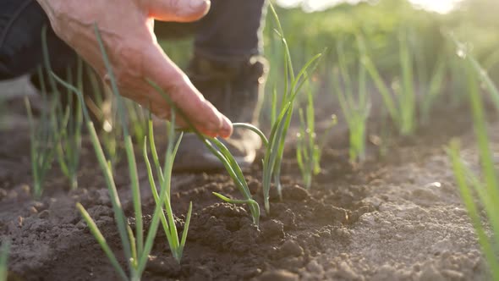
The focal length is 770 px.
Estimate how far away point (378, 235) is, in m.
0.773
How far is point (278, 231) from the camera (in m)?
0.763
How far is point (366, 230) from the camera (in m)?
0.781
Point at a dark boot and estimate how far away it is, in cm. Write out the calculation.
Location: (231, 102)
Opposite edges: (207, 170), (241, 58)
Span in pixels = √((241 - 207)² + (170 - 58)²) = 117 px
Physical span ≈ 17.0 cm
Depth = focal length × physical span / span in pixels = 770 × 17.0 / 117 = 111.9 cm
